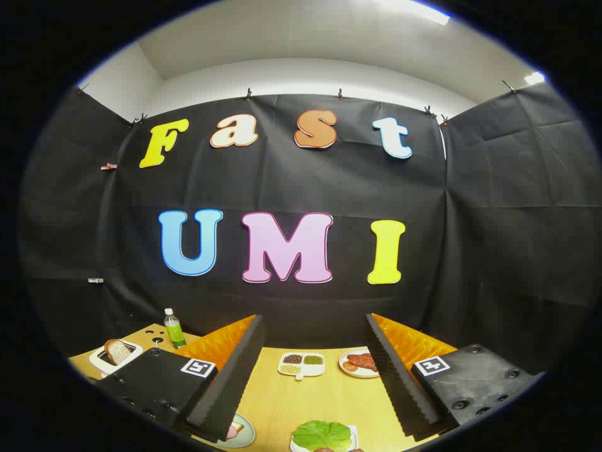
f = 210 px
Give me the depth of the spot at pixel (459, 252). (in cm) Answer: It's about 74.3 cm away.
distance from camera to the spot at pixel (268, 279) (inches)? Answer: I'd say 31.2 in.
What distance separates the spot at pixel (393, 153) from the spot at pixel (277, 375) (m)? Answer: I get 1.157 m.
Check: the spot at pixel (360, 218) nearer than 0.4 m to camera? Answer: No
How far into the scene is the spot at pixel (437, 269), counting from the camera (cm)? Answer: Roughly 80.9 cm from the viewpoint.
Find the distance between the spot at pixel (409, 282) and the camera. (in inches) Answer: I'd estimate 31.3 in.
